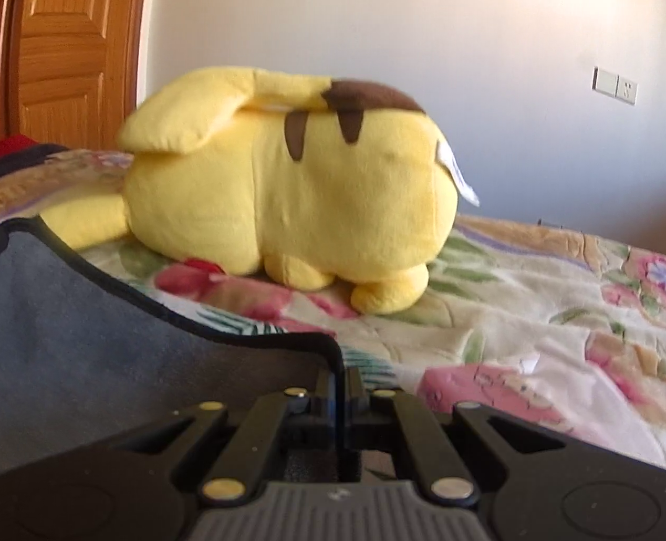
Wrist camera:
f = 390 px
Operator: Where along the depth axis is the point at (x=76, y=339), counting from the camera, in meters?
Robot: 0.182
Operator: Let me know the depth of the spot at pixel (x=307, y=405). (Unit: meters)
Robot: 0.094
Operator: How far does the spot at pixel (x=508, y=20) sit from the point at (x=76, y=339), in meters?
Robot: 1.386
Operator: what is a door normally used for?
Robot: it's used to open or close off the way into a room.
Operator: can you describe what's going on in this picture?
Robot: a yellow plush toy with brown markings is lying on a bed with a floral cover, and a black gripper is in the foreground with some dark grey fabric beside it. behind the bed there's a plain pale wall and part of a brown wooden door.
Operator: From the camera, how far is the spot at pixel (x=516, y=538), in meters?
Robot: 0.040
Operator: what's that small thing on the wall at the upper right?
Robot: it's a white wall plate with a power socket and what looks like a switch next to it.
